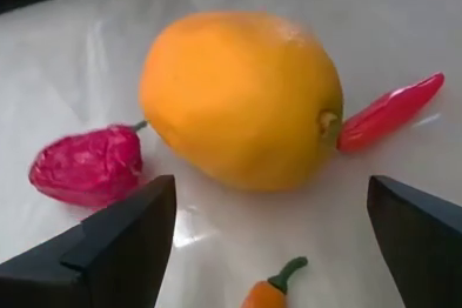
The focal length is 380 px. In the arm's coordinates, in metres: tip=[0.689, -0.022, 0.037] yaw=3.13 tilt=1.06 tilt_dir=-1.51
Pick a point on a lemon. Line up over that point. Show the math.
Lemon: pixel (241, 98)
Going straight down, the gripper lands at: (282, 238)
Gap right in the image ≈ -0.007 m
Gap up in the image ≈ 0.018 m
Image right, in the arm's axes = (cos(yaw), sin(yaw)) = (cos(3.13), sin(3.13)) = (-1.000, 0.012)
Image up, in the arm's axes = (-sin(yaw), cos(yaw)) = (-0.012, -1.000)
Move = gap right · image right + gap up · image up = -0.007 · (-1.000, 0.012) + 0.018 · (-0.012, -1.000) = (0.007, -0.018) m
Goal = tip + move = (0.689, -0.022) + (0.007, -0.018) = (0.696, -0.040) m
Length of the move = √(0.007² + (-0.018)²) = 0.019 m
Lined up already (within 0.02 m)? 0.019 < 0.02, so yes
